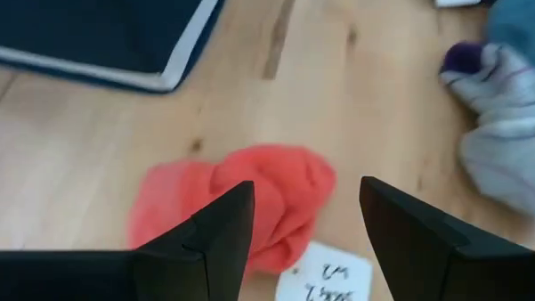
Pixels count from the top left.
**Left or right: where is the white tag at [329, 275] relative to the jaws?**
Right.

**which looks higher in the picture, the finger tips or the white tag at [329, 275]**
The finger tips.

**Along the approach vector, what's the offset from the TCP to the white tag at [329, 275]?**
0.021 m.

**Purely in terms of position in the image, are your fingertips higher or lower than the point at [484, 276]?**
Higher.

